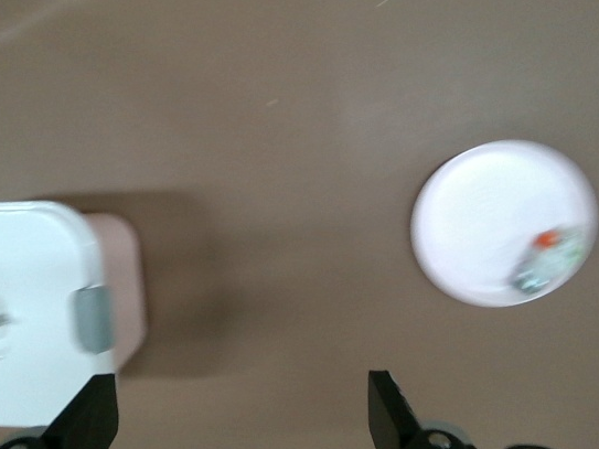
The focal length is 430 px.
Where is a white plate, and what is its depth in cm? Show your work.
Position in the image: (502, 192)
Endpoints: (419, 260), (590, 186)
Size in the image = sqrt((590 - 419)^2 + (260 - 186)^2) = 186 px
Real size: about 20.3 cm
Depth = focal length * real size / size in the image = 430 * 20.3 / 186 = 46.9 cm
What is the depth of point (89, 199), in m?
0.58
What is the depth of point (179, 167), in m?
0.55
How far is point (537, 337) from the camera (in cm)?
49.9
